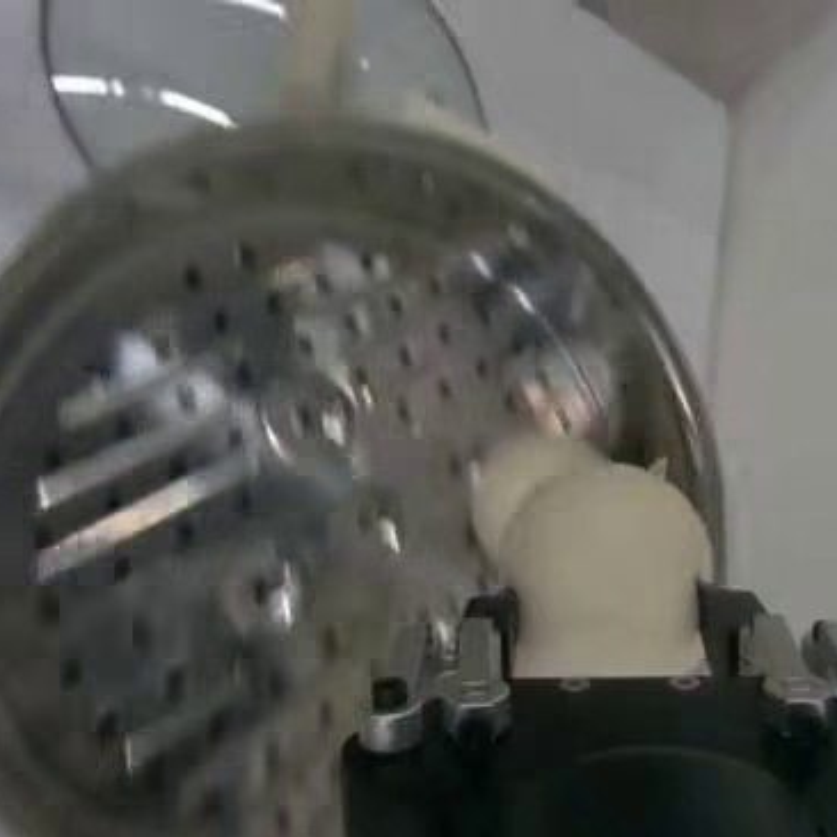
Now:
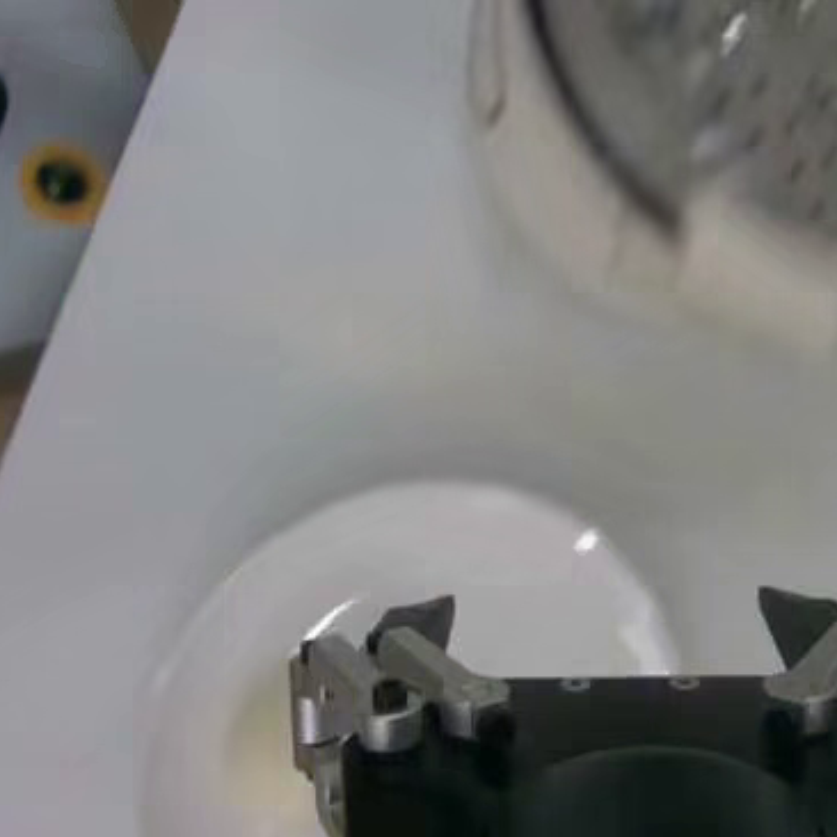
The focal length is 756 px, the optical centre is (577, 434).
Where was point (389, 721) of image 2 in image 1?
on the gripper
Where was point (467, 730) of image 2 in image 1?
on the gripper
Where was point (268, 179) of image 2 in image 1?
out of view
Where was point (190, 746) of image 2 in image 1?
out of view
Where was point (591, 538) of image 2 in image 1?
out of view
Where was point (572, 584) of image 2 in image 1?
out of view
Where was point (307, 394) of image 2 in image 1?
out of view
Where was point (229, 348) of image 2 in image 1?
out of view
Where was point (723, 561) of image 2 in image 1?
out of view
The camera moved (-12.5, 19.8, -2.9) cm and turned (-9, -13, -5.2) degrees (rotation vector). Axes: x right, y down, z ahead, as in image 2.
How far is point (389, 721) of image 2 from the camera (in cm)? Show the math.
Same point in image 1: it moves with the camera, so can't triangulate
Estimated depth ≈ 14.2 cm
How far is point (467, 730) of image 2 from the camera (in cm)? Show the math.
Same point in image 1: it moves with the camera, so can't triangulate
Estimated depth ≈ 14.5 cm
